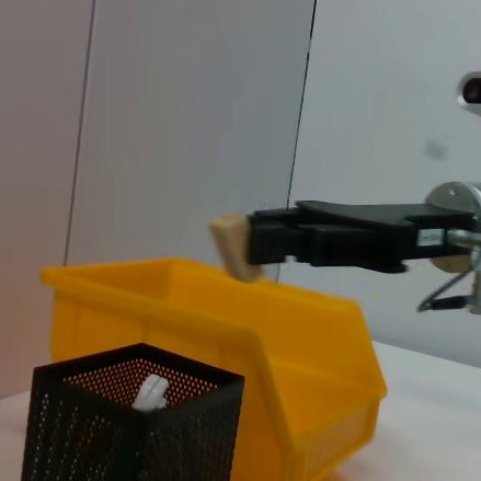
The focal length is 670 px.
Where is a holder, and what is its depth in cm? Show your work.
Location: (126, 421)
Endpoints: (29, 412), (239, 412)
Size in pixels = 239 - 29 = 210 px
Physical size ~ 9.7 cm
Distance from the camera = focal length * physical size / size in pixels = 670 * 9.7 / 210 = 30.9 cm
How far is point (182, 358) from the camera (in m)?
0.362
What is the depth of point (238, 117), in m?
0.801
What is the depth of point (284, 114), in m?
0.907
